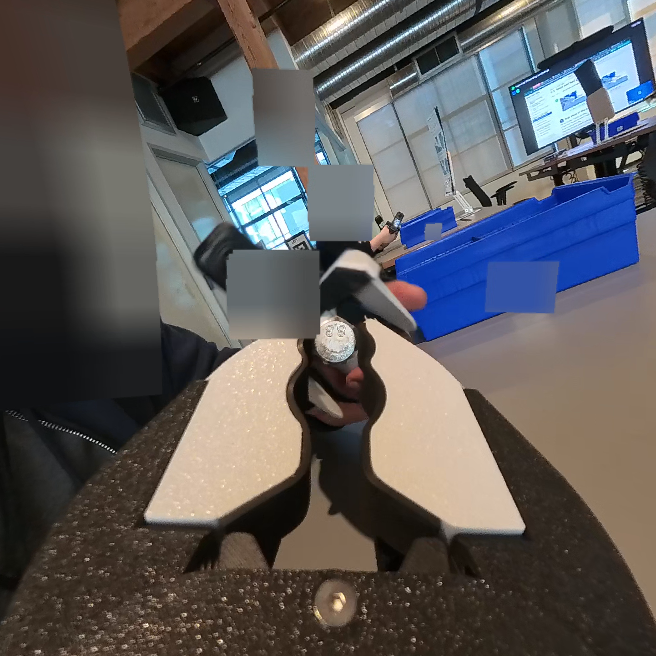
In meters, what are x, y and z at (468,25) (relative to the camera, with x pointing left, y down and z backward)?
(-1.888, -3.999, -5.099)

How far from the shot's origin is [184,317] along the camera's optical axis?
2.975m

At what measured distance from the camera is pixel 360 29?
3.930 metres

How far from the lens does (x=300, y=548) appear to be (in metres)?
0.243

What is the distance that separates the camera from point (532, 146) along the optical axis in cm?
501.3

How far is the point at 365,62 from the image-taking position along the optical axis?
445.8 cm

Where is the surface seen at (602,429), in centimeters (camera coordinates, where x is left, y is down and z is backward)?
(-17.1, 6.4, -22.3)

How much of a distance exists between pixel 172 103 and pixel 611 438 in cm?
451.4

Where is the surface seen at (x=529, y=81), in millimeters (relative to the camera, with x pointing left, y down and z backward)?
(-2576, -3108, -4822)

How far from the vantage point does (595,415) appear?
9.32 inches

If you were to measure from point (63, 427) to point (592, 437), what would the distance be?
38.3 centimetres

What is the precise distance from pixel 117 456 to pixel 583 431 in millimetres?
260

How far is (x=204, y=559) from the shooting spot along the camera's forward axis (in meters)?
0.060

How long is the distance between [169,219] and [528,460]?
11.046ft

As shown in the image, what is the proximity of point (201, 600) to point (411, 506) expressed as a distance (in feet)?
0.121

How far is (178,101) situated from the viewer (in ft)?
12.306

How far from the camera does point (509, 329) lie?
0.423 m

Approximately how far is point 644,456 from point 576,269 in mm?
317
